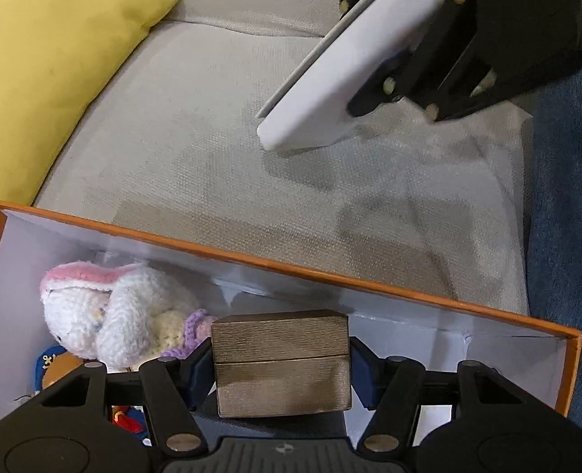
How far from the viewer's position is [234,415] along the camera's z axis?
12.5 centimetres

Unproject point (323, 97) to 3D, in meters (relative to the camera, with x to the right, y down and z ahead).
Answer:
(0.018, -0.077, 0.176)

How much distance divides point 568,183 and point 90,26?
464mm

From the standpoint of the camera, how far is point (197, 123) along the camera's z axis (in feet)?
0.93

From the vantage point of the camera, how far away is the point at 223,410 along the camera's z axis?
4.92 inches

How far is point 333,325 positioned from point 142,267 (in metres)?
0.12

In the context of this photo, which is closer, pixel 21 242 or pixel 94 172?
pixel 21 242

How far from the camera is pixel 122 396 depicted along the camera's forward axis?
8.3cm

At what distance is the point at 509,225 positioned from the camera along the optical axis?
228 mm

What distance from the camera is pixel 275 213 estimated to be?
0.24 m

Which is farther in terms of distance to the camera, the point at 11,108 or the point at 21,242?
the point at 11,108

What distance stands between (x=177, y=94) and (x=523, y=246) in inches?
13.30

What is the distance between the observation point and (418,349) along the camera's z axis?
0.648 ft

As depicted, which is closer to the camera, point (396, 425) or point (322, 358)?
point (396, 425)

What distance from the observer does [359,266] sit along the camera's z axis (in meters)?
0.23

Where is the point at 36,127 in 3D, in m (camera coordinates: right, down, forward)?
(-0.252, -0.116, 0.256)

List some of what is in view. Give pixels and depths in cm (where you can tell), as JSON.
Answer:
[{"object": "orange storage box", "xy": [402, 324]}, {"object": "crocheted bunny", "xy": [120, 315], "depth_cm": 15.6}, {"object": "small brown box", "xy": [281, 365], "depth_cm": 12.8}]

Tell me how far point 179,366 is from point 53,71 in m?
0.34
